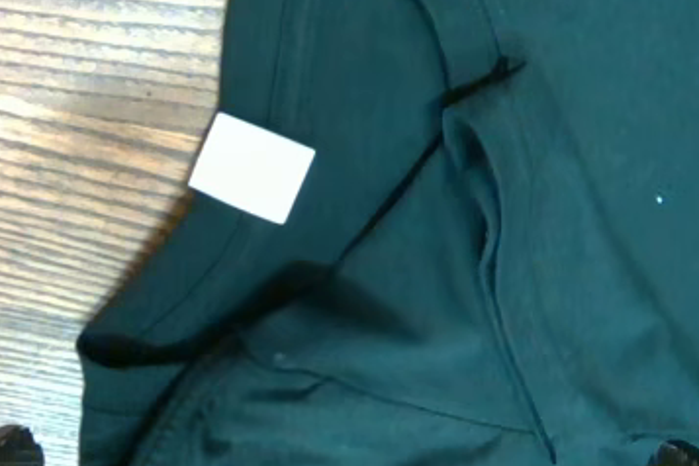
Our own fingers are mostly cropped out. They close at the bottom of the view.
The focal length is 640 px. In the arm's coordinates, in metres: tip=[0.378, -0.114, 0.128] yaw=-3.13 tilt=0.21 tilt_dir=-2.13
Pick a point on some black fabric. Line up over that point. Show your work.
Black fabric: pixel (615, 253)
Where the gripper would land: (301, 227)
Gap right in the image ≈ 0.117 m
Gap up in the image ≈ -0.011 m
Image right, in the arm's axes = (cos(yaw), sin(yaw)) = (cos(-3.13), sin(-3.13)) = (-1.000, -0.012)
Image up, in the arm's axes = (-sin(yaw), cos(yaw)) = (0.012, -1.000)
Move = gap right · image right + gap up · image up = 0.117 · (-1.000, -0.012) + (-0.011) · (0.012, -1.000) = (-0.117, 0.010) m
New position = tip + move = (0.378, -0.114) + (-0.117, 0.010) = (0.261, -0.104) m
Distance to move = √((-0.117)² + 0.010²) = 0.117 m
Lined up already (within 0.02 m)? 0.117 ≥ 0.02, so no
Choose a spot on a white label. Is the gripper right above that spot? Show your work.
White label: pixel (251, 167)
Where the gripper would land: (301, 227)
Gap right in the image ≈ -0.018 m
Gap up in the image ≈ 0.021 m
Image right, in the arm's axes = (cos(yaw), sin(yaw)) = (cos(-3.13), sin(-3.13)) = (-1.000, -0.012)
Image up, in the arm's axes = (-sin(yaw), cos(yaw)) = (0.012, -1.000)
Move = gap right · image right + gap up · image up = -0.018 · (-1.000, -0.012) + 0.021 · (0.012, -1.000) = (0.018, -0.021) m
New position = tip + move = (0.378, -0.114) + (0.018, -0.021) = (0.396, -0.135) m
Distance to move = √(0.018² + (-0.021)²) = 0.028 m
Lined up (within 0.02 m)? 0.028 ≥ 0.02, so no
